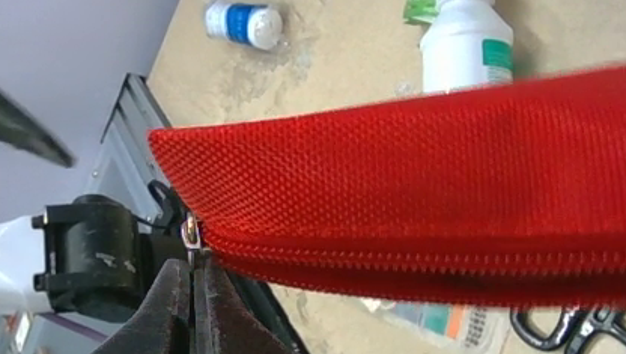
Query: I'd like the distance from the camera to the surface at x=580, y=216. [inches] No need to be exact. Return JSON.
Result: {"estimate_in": 5}
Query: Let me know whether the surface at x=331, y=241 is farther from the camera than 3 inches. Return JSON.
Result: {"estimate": true}
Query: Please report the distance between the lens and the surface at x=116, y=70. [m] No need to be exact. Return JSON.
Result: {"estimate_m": 0.73}
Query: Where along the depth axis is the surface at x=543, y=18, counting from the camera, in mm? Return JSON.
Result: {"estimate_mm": 362}
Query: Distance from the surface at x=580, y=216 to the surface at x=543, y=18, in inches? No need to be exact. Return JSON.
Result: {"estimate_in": 10}
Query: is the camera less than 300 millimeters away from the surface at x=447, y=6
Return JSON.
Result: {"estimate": false}
